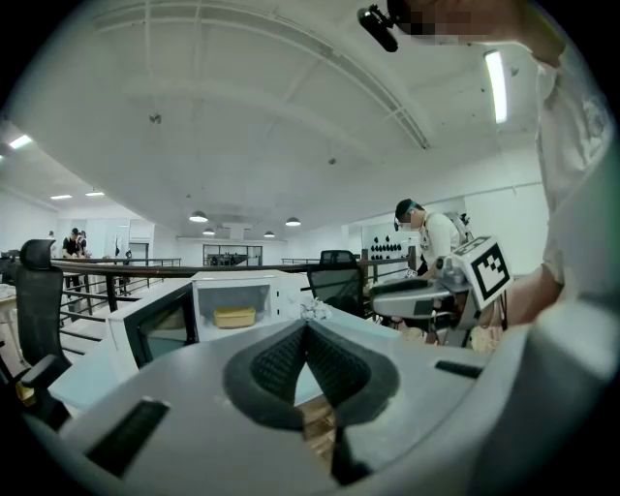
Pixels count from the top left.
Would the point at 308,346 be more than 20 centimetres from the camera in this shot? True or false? False
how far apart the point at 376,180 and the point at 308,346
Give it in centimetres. 446.0 centimetres
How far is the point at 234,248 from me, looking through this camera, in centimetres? 561.6 centimetres
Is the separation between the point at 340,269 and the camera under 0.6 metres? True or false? False
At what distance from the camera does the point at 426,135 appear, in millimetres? 1992 millimetres
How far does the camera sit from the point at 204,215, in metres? 3.473 metres
